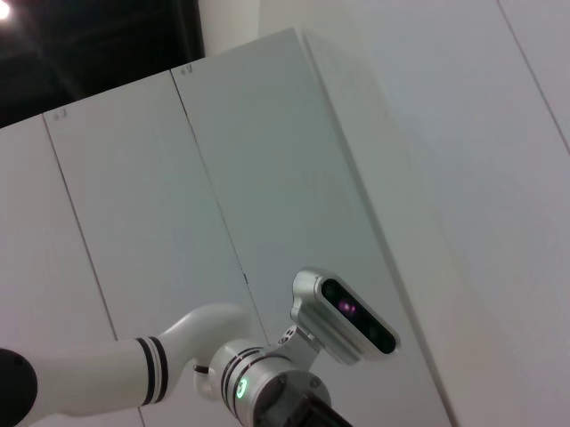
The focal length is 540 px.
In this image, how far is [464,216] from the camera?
0.89 meters

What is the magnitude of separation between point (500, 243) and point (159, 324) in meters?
0.90

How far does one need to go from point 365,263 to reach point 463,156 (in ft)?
1.99

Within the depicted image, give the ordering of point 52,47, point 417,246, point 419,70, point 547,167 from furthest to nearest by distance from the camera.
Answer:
1. point 52,47
2. point 417,246
3. point 419,70
4. point 547,167

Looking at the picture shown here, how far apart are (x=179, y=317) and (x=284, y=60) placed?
2.424ft

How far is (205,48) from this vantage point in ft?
9.78

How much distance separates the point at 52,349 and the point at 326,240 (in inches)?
29.58

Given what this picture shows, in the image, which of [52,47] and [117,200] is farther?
[52,47]

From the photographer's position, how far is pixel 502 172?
743 millimetres

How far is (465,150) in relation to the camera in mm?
813

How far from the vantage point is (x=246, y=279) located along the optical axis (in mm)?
1400

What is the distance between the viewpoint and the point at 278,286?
1.39m

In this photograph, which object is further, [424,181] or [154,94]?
[154,94]

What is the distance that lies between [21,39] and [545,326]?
10.951 feet

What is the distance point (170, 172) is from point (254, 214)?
0.830 ft

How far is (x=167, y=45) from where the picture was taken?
353.2 centimetres

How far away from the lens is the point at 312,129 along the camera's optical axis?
4.721 ft

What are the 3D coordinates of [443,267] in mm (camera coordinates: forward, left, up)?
(1067, -299, -102)

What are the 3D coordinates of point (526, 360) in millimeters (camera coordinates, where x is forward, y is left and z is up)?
(862, -373, -230)

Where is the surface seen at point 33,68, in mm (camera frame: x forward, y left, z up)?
(3434, 1625, 932)

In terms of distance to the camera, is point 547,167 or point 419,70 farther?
point 419,70

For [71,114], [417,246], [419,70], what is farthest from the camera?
[71,114]

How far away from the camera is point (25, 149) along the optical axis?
1447 mm
